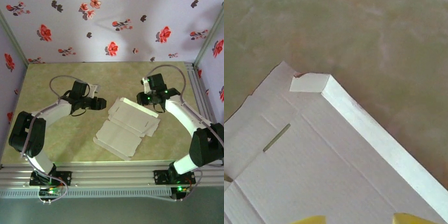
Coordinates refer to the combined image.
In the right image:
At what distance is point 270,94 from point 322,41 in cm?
7.9

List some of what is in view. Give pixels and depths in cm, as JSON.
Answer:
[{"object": "paper box", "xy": [308, 185], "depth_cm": 24.5}]

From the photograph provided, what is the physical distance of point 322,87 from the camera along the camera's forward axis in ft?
0.84

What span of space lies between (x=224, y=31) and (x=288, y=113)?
5.28 inches

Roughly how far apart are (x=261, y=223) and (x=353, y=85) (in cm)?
16.4

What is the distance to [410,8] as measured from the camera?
256 mm

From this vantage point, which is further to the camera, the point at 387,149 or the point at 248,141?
the point at 248,141

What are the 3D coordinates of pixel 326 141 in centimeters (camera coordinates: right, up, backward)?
(-0.9, -2.9, -25.0)

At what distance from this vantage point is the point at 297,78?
23.3 cm

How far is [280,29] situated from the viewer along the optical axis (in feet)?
0.96

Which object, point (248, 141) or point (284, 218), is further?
point (248, 141)

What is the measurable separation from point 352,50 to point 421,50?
0.07 m

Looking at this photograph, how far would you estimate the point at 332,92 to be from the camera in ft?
0.82

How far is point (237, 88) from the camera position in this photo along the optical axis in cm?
29.1

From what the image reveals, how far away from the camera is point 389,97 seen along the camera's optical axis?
0.24 meters

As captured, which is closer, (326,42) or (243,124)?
(243,124)

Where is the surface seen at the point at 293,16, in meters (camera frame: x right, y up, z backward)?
(-0.047, 0.107, -0.292)

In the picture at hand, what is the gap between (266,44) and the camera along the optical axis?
0.29m
